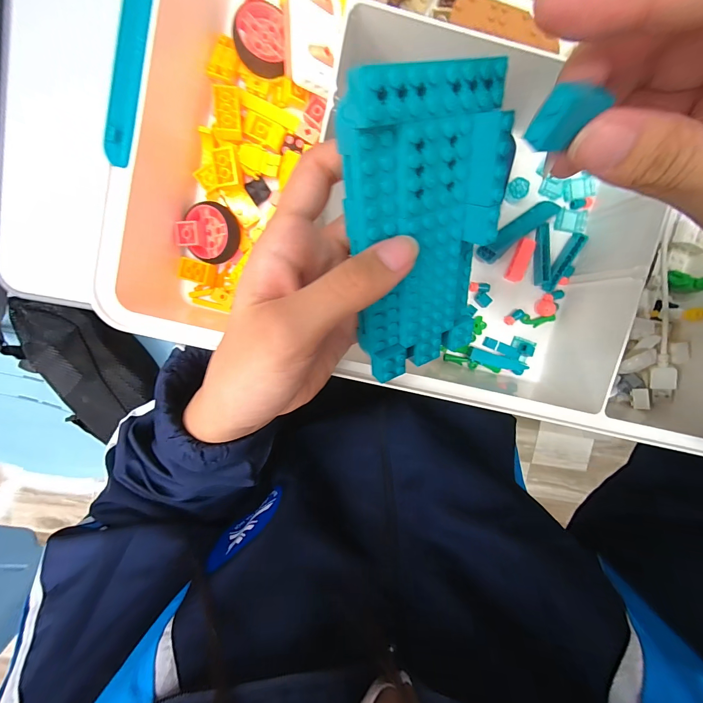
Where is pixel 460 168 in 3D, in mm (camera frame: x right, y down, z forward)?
(44, -74, 134)

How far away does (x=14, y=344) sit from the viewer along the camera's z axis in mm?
472

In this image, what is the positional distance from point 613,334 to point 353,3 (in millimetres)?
243

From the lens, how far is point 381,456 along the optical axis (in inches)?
10.48

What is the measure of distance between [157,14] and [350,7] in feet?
0.332

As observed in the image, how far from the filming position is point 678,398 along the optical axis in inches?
9.93

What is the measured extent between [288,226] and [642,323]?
269 millimetres

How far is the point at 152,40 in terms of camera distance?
175 mm

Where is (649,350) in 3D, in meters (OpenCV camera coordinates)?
(0.223, -0.001, 0.247)

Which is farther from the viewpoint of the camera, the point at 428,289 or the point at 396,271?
the point at 428,289

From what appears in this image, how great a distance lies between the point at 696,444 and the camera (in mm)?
213

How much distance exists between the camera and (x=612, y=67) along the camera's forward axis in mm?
100

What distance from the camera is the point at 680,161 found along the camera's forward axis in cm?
9.7

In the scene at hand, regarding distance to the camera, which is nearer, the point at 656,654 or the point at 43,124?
the point at 656,654

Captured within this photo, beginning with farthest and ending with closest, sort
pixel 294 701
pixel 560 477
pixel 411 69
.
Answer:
1. pixel 560 477
2. pixel 294 701
3. pixel 411 69

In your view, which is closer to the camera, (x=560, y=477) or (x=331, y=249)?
(x=331, y=249)

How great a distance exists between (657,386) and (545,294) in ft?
0.354

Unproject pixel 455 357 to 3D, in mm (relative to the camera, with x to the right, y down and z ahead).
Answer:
(84, 5, 265)

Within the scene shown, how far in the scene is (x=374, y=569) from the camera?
0.211m

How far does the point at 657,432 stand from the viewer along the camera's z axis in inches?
8.22

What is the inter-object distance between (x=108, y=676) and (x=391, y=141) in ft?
0.960

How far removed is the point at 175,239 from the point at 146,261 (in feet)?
0.105

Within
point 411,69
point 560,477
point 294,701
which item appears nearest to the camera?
point 411,69
